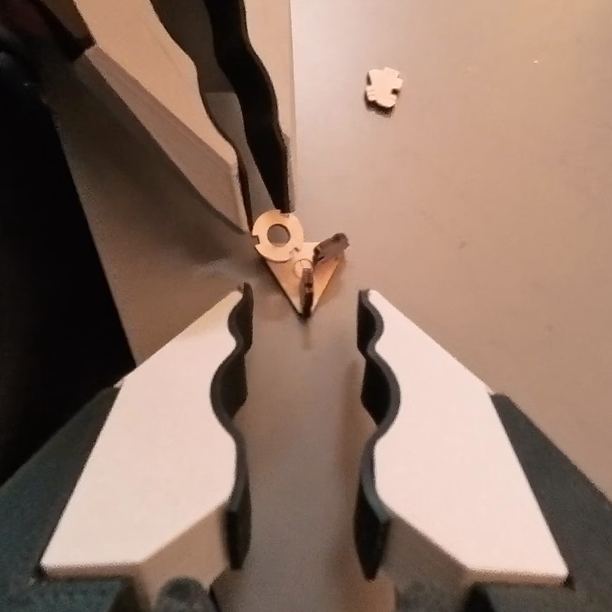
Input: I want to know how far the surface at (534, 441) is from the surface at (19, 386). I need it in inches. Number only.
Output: 6.2
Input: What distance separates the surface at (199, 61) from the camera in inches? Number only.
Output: 6.4
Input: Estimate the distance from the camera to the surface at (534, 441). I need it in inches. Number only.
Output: 3.2
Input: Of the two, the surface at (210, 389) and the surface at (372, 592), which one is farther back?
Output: surface at (372, 592)
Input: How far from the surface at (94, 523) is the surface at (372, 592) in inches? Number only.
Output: 4.6
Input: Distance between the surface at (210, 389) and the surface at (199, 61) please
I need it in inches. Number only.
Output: 4.7
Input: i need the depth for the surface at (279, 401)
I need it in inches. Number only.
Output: 6.5
